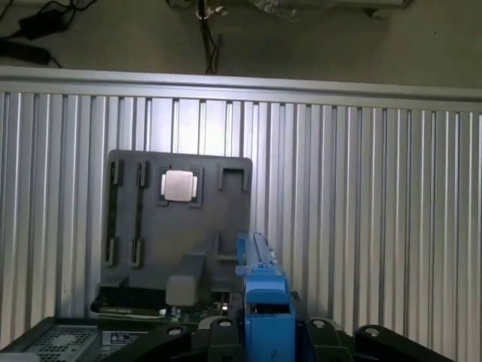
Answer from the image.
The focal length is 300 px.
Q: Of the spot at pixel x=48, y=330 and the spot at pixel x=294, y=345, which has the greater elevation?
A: It's the spot at pixel x=294, y=345.
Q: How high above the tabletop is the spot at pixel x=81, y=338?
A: It's 3.9 cm up.
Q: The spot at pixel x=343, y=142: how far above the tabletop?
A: Its height is 0.0 cm.
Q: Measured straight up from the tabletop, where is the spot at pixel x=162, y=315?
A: It's 7.6 cm up.
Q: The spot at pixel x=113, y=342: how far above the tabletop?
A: Its height is 1.8 cm.
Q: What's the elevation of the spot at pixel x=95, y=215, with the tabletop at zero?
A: Its height is 0.0 cm.
